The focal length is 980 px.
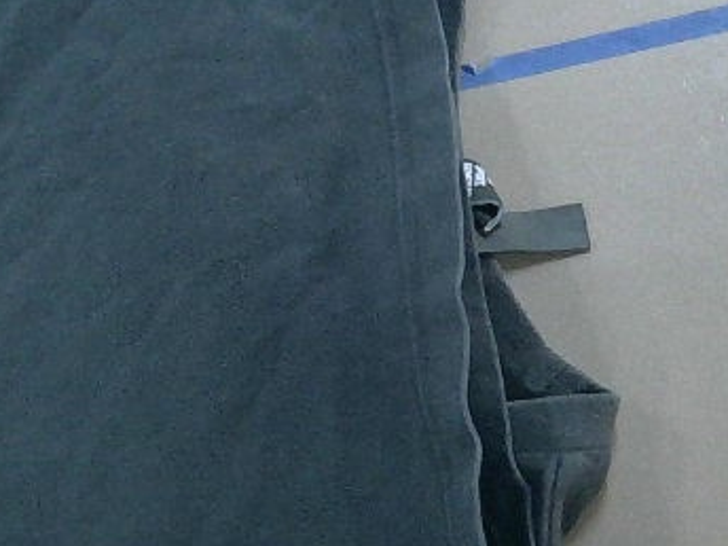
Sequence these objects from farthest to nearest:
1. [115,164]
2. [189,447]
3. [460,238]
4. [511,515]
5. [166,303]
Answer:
[115,164], [166,303], [189,447], [460,238], [511,515]

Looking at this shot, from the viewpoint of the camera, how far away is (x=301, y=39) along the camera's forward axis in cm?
35.3

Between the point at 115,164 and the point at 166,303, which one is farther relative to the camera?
the point at 115,164

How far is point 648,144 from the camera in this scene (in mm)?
310

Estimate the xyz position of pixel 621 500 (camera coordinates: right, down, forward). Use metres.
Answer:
(0.072, 0.064, 0.270)

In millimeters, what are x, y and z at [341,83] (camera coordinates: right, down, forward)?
(-8, -65, 342)

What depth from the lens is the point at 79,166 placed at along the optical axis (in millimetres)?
362

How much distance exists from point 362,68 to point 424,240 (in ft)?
0.24

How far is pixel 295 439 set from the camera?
0.30m

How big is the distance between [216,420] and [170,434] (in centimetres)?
1.6

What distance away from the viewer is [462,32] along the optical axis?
1.136 ft

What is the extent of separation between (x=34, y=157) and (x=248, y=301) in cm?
11.1

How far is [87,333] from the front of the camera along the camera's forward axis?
333mm

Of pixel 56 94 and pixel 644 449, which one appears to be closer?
pixel 644 449

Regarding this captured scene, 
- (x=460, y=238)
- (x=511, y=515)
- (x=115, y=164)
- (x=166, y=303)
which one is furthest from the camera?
(x=115, y=164)

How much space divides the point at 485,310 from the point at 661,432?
62mm

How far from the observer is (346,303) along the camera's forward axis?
31.0 centimetres

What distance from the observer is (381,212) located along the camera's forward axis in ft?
1.04

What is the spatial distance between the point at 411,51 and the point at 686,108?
92 millimetres

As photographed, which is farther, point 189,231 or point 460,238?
point 189,231

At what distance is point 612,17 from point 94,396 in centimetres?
21.4

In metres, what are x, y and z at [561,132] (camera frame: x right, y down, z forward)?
(0.064, -0.046, 0.321)

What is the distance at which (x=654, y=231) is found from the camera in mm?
299
